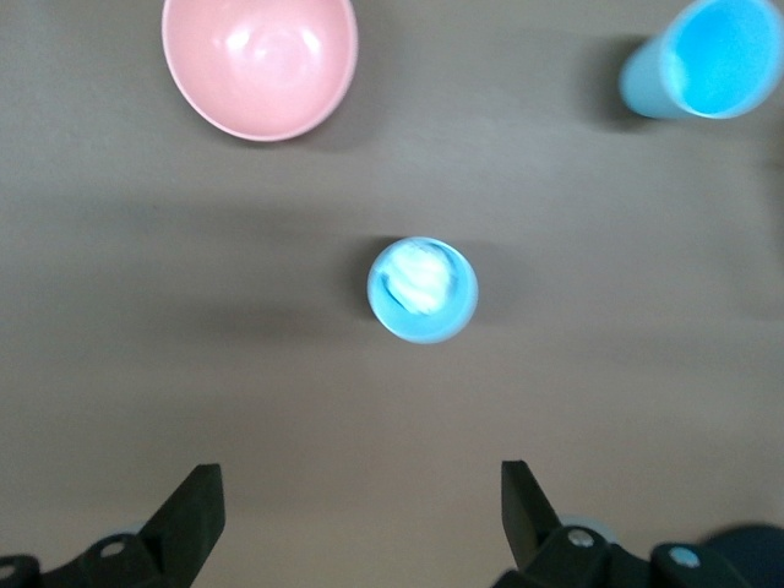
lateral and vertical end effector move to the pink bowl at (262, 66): 90 millimetres to the left and 214 millimetres up
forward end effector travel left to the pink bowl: 231 millimetres
